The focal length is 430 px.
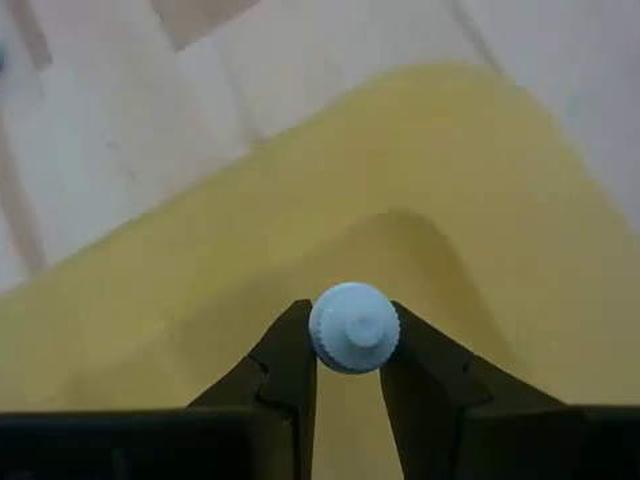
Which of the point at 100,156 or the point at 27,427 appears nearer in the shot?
the point at 27,427

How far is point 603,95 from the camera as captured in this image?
0.126 meters

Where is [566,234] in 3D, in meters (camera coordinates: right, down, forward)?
(0.069, -0.002, 0.124)

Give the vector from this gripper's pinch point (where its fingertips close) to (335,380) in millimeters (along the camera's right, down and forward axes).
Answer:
(-2, 23, 20)

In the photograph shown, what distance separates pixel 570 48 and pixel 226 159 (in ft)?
0.360

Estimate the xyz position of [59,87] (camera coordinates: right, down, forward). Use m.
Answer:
(-0.098, -0.057, 0.159)

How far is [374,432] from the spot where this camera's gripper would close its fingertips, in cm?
4.2

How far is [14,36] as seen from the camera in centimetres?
16.5

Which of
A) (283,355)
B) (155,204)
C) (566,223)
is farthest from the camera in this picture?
(155,204)

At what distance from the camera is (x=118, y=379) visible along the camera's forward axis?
0.462 ft

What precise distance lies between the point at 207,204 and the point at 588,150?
116mm

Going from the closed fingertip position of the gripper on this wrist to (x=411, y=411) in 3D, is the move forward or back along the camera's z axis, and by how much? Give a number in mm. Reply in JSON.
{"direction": "back", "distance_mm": 31}

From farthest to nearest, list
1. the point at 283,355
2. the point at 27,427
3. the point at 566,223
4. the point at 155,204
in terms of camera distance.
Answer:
the point at 155,204, the point at 566,223, the point at 283,355, the point at 27,427

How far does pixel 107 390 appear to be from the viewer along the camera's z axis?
141 millimetres

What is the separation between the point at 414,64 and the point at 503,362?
3.65 inches

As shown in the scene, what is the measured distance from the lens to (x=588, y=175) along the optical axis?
125 millimetres

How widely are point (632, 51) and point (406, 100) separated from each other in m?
0.064

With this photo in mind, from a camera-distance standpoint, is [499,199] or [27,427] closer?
[27,427]

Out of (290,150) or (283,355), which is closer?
(283,355)

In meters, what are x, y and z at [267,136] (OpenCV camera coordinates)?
(-0.017, -0.034, 0.142)

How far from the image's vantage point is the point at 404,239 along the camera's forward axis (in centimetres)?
13.1

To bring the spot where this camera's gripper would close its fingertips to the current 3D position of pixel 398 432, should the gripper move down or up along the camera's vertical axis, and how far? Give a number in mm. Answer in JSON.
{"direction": "down", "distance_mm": 20}

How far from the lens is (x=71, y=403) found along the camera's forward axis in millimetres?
142

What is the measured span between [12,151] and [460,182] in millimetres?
161

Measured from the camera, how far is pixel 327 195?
0.137m

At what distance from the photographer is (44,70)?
0.526ft
